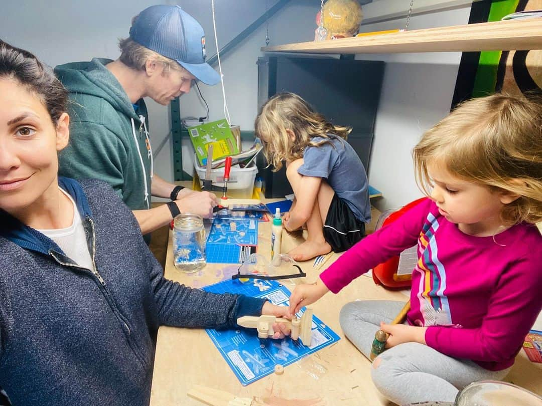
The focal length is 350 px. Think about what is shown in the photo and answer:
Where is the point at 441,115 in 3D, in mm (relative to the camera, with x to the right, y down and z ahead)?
(594, -304, 1205)

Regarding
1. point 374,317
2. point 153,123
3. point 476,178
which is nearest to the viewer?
point 476,178

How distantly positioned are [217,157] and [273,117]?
1.61ft

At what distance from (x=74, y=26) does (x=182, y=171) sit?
2.73 feet

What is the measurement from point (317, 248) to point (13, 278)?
85cm

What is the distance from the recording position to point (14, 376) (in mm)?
584

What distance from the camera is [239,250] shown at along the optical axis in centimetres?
117

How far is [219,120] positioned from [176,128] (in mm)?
230

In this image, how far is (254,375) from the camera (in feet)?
2.30

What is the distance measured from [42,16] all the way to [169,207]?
1143mm

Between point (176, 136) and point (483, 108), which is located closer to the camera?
point (483, 108)

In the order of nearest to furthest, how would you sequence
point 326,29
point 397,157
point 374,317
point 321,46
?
point 374,317 < point 321,46 < point 326,29 < point 397,157

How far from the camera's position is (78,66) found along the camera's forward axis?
3.74 ft

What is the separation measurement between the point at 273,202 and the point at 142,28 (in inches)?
33.6

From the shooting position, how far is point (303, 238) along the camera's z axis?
131 centimetres

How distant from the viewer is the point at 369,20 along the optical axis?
159 cm

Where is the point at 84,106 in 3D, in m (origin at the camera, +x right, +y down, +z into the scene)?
(-0.54, -0.28, 1.01)

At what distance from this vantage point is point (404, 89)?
1.41m

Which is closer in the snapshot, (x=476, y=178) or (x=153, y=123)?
(x=476, y=178)

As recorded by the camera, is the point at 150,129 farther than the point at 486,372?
Yes

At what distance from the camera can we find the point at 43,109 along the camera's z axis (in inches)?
24.7

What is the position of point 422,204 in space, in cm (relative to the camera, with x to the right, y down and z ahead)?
(34, 0, 79)

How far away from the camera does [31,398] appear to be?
0.60 metres
